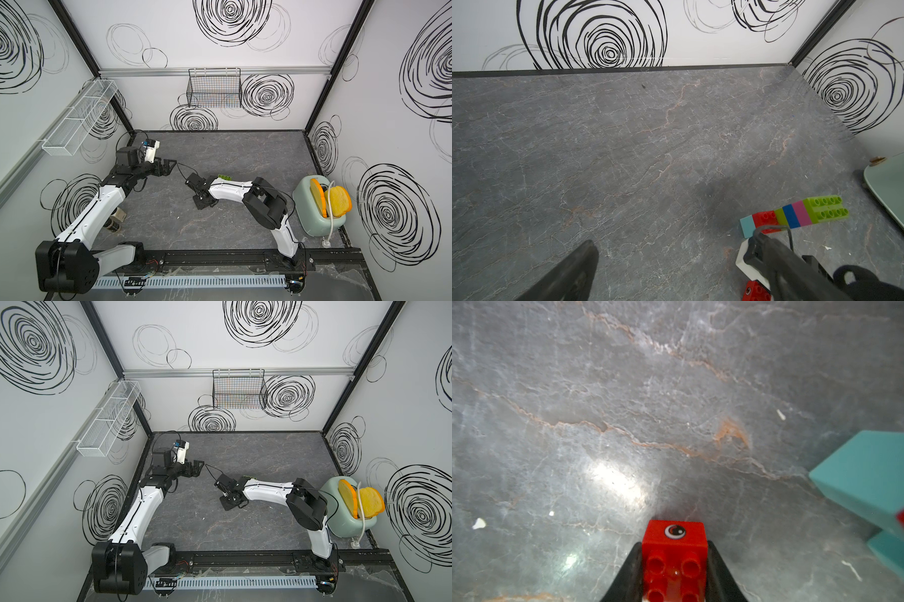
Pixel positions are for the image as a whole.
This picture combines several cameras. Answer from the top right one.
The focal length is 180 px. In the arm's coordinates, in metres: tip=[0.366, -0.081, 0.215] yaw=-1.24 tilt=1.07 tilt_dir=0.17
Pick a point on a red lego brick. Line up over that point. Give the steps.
Red lego brick: at (754, 292)
Going straight down, the gripper lands at: (640, 261)
Gap right in the picture ≈ 0.175 m
Gap up in the picture ≈ -0.037 m
Picture right, in the arm's axes = (cos(yaw), sin(yaw)) = (cos(-1.24), sin(-1.24)) = (0.325, -0.946)
Picture up, in the arm's axes = (-sin(yaw), cos(yaw)) = (0.946, 0.325)
Move = gap right × picture right + gap up × picture up = 0.175 × (0.325, -0.946) + (-0.037) × (0.946, 0.325) = (0.022, -0.178) m
Target = tip + move = (0.366, -0.081) + (0.022, -0.178) = (0.388, -0.259) m
Length of the move = √(0.022² + (-0.178)²) = 0.179 m
Lined up before moving (within 0.02 m)? 0.179 ≥ 0.02, so no
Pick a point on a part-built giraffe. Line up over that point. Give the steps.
Part-built giraffe: at (793, 216)
Going straight down, the gripper lands at: (640, 261)
Gap right in the picture ≈ 0.214 m
Gap up in the picture ≈ 0.053 m
Picture right, in the arm's axes = (cos(yaw), sin(yaw)) = (cos(-1.24), sin(-1.24)) = (0.325, -0.946)
Picture up, in the arm's axes = (-sin(yaw), cos(yaw)) = (0.946, 0.325)
Move = gap right × picture right + gap up × picture up = 0.214 × (0.325, -0.946) + 0.053 × (0.946, 0.325) = (0.120, -0.185) m
Target = tip + move = (0.366, -0.081) + (0.120, -0.185) = (0.486, -0.266) m
Length of the move = √(0.120² + (-0.185)²) = 0.221 m
Lined up before moving (within 0.02 m)? 0.221 ≥ 0.02, so no
